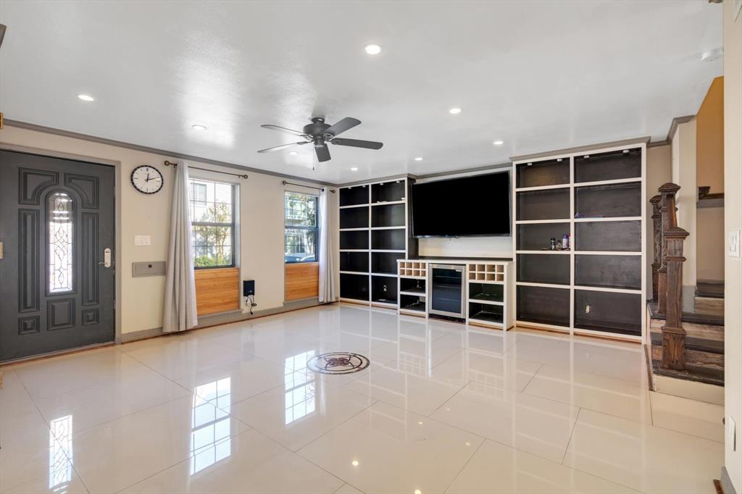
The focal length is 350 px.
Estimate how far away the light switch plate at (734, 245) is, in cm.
168.8
